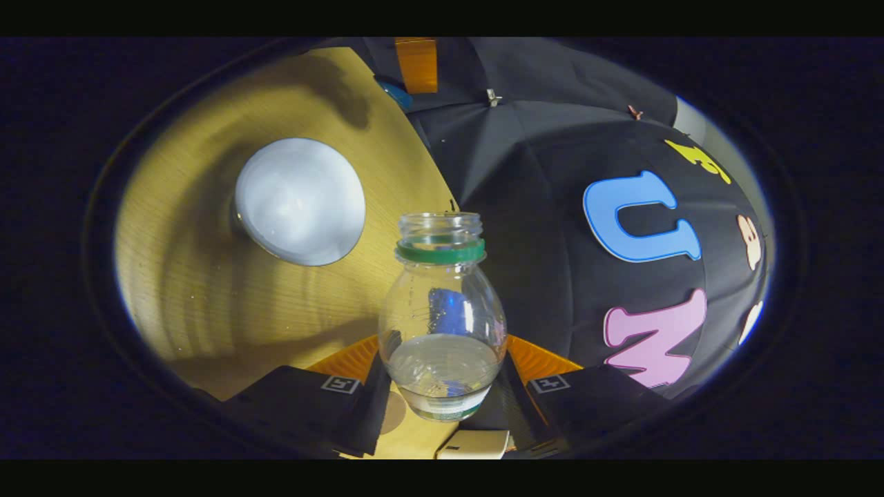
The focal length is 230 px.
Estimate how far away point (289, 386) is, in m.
0.062
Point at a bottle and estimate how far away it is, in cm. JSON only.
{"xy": [443, 322], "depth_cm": 8.9}
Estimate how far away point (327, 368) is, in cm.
8.9
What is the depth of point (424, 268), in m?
0.089
